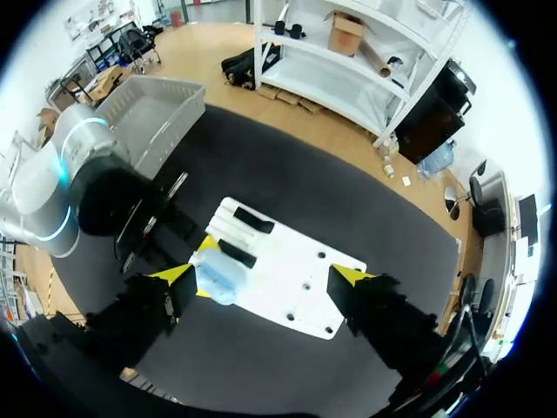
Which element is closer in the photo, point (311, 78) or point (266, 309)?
point (266, 309)

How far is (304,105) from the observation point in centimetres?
130.8

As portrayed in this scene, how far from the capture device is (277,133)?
38.2 centimetres

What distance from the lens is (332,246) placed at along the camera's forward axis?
0.314 m

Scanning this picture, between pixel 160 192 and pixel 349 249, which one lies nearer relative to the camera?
pixel 160 192

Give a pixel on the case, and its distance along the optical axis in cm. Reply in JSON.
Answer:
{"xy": [218, 277], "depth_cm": 14.1}

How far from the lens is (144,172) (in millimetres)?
298

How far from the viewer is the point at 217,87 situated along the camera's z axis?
142.0 centimetres

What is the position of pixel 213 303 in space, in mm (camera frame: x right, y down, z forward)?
(-93, 173, 274)

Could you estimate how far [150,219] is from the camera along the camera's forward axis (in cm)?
15.8

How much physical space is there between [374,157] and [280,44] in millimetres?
1431

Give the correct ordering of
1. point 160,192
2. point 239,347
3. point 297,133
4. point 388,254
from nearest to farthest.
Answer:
point 160,192
point 239,347
point 388,254
point 297,133

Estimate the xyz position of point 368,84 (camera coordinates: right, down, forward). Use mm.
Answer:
(908, -1073, 1217)

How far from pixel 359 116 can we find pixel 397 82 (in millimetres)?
435

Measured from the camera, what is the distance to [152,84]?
0.362m

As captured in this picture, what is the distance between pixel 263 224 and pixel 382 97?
1747mm

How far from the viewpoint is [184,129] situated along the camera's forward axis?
35.6 cm

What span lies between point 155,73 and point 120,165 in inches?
99.62
